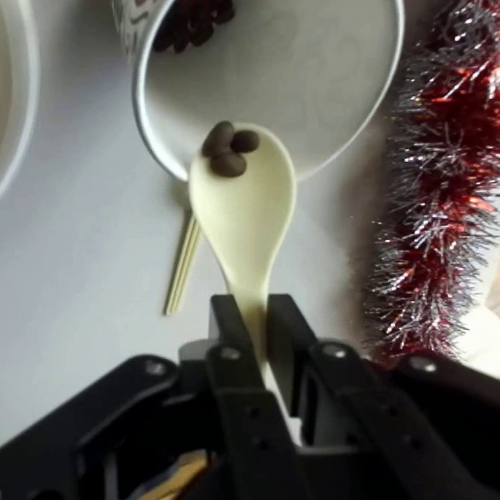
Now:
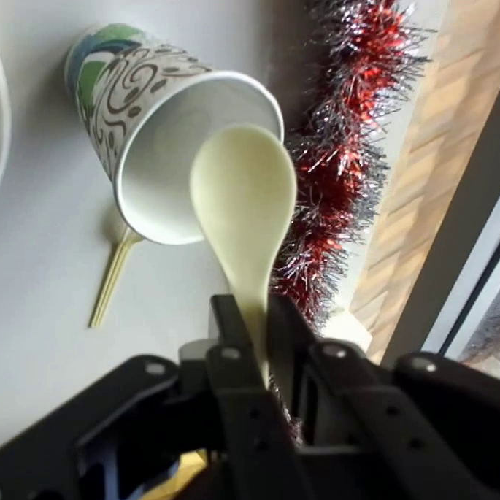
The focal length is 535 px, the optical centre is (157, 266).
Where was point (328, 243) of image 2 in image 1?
[471, 201]
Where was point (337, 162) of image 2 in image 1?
[484, 84]
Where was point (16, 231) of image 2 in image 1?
[66, 195]
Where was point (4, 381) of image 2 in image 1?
[71, 378]
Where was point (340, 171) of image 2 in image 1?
[489, 97]
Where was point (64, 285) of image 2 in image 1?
[131, 263]
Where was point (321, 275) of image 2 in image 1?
[462, 245]
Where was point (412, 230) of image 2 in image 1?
out of view
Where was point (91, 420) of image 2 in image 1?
on the gripper
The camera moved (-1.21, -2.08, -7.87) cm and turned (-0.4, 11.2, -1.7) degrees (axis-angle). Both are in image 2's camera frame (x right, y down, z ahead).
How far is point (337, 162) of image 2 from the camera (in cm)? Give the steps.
In image 1: (484, 84)
Lens distortion: small
With the camera's turn undone = (484, 84) rotated by (0.4, -11.2, 1.7) degrees = (359, 104)
Disparity in y = 104 - 162 = -58 px
Pixels from centre = 104 - 266 = -162 px
Depth = (focal length * move down - pixels from centre * move ahead) / disparity = (535 * (-2.08) - (-162) * (-7.87)) / (-58) = (-1112.8 - 1274.94) / (-58) = -2387.74 / (-58) = 41.2 cm
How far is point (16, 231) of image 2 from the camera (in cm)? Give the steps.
In image 1: (66, 195)
Lens distortion: small
With the camera's turn undone = (66, 195) rotated by (0.4, -11.2, 1.7) degrees = (-45, 183)
Disparity in x = -45 - 16 = -61 px
Pixels from centre = -45 - 157 = -202 px
Depth = (focal length * move right - pixels from centre * move ahead) / disparity = (535 * (-1.21) - (-202) * (-7.87)) / (-61) = (-647.35 - 1589.74) / (-61) = -2237.09 / (-61) = 36.7 cm
